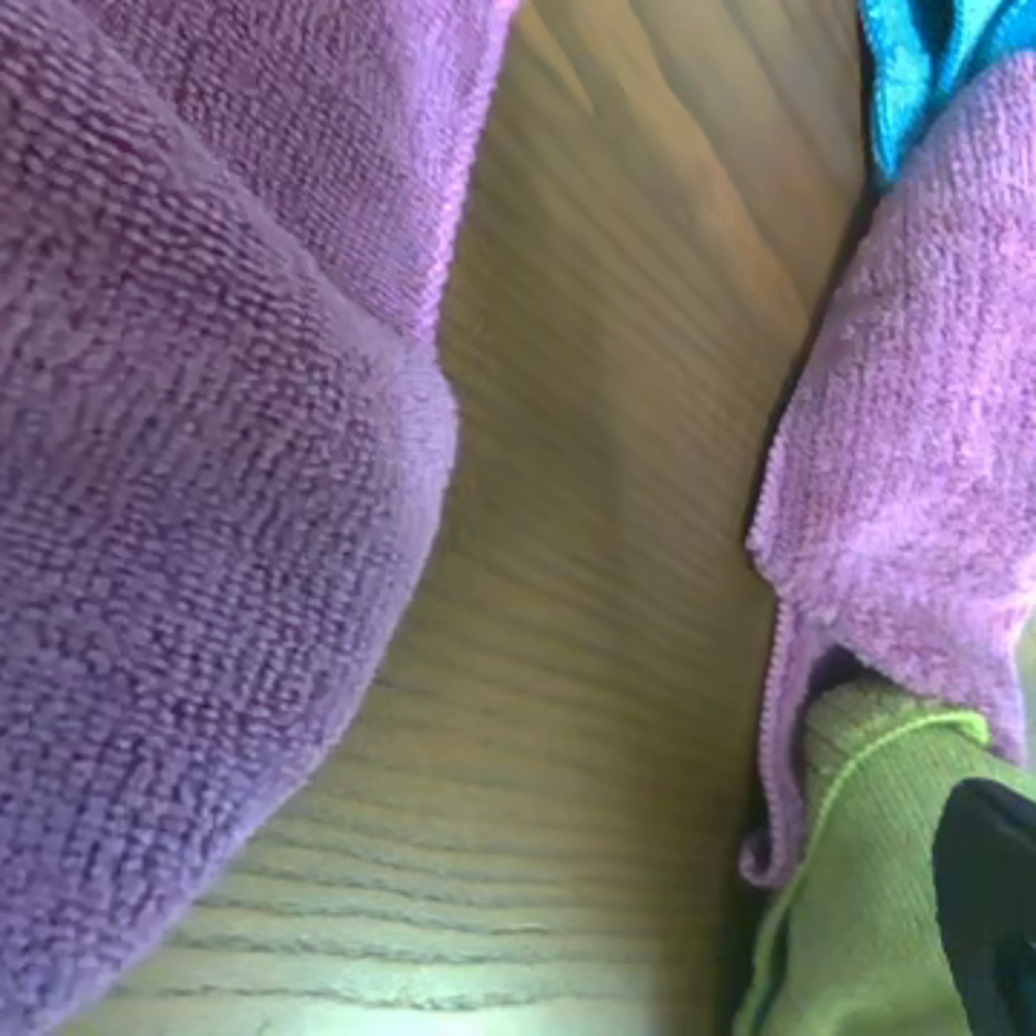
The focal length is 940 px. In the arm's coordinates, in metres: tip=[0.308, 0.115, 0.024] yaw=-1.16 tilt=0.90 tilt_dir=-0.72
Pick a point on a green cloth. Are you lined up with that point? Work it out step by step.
Green cloth: at (850, 968)
Going straight down, the gripper lands at: (257, 767)
Gap right in the picture ≈ 0.132 m
Gap up in the picture ≈ -0.074 m
Picture right, in the arm's axes = (cos(yaw), sin(yaw)) = (cos(-1.16), sin(-1.16)) = (0.399, -0.917)
Picture up, in the arm's axes = (-sin(yaw), cos(yaw)) = (0.917, 0.399)
Move = gap right * picture right + gap up * picture up = 0.132 * (0.399, -0.917) + (-0.074) * (0.917, 0.399) = (-0.015, -0.151) m
New position = tip + move = (0.308, 0.115) + (-0.015, -0.151) = (0.293, -0.036) m
Length of the move = sqrt((-0.015)^2 + (-0.151)^2) = 0.152 m
Lined up (within 0.02 m)? 0.152 >= 0.02, so no
